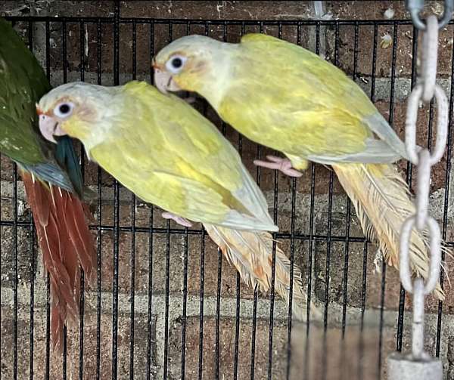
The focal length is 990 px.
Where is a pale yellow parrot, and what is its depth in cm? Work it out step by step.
Pixel: (303, 122)
Edges: (188, 36), (442, 290)
Size in pixels = √((442 − 188)² + (290 − 36)²) = 359 px
Physical size ≈ 24.3 cm
Distance = focal length × physical size / size in pixels = 990 × 24.3 / 359 = 67.0 cm
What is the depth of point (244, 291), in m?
0.79
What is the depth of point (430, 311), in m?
0.77
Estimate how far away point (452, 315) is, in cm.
76.8
